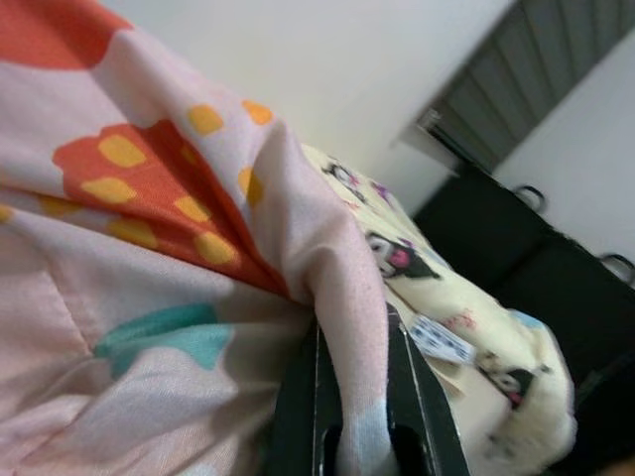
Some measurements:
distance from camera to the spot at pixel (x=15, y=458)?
Its depth is about 7.6 cm.
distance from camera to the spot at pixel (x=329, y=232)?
Its depth is about 9.0 cm.
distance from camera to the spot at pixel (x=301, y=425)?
Its depth is about 6.6 cm.
